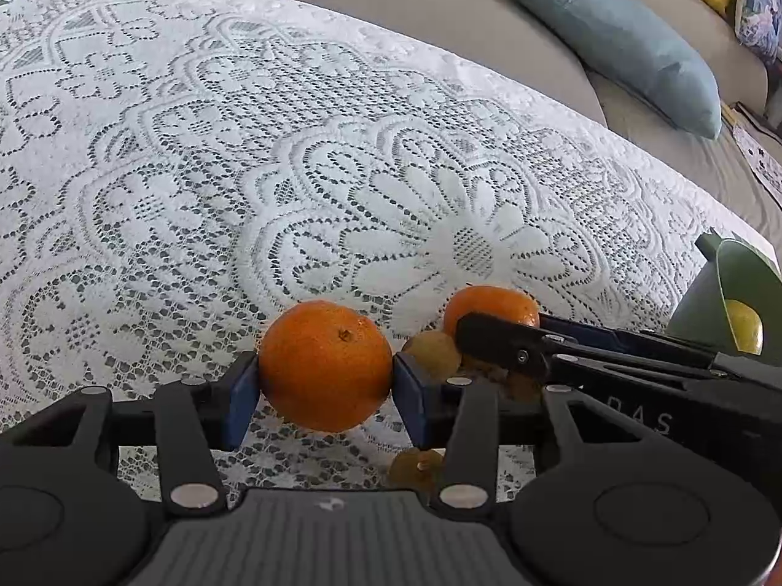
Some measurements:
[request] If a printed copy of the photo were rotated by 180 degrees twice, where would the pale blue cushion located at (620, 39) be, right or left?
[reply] right
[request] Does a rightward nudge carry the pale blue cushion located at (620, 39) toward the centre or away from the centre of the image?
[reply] away from the centre
